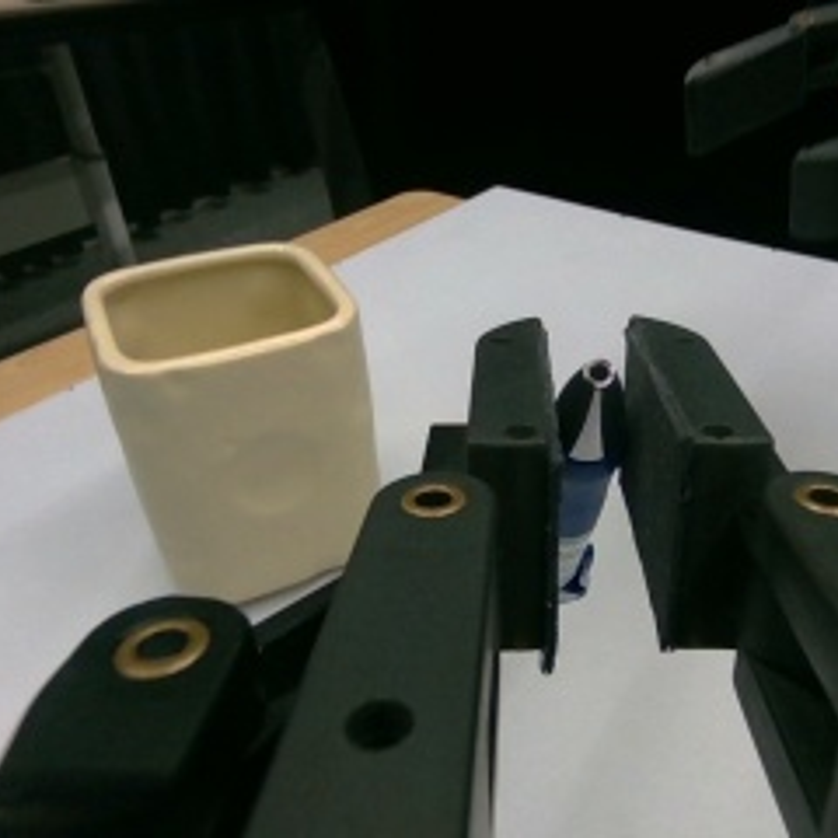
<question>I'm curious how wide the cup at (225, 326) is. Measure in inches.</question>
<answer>about 3.1 in</answer>
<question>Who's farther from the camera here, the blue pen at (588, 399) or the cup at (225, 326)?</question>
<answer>the cup</answer>
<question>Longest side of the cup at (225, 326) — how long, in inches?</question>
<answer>about 5.0 in</answer>
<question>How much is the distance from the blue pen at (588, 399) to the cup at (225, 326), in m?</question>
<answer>about 0.246 m</answer>
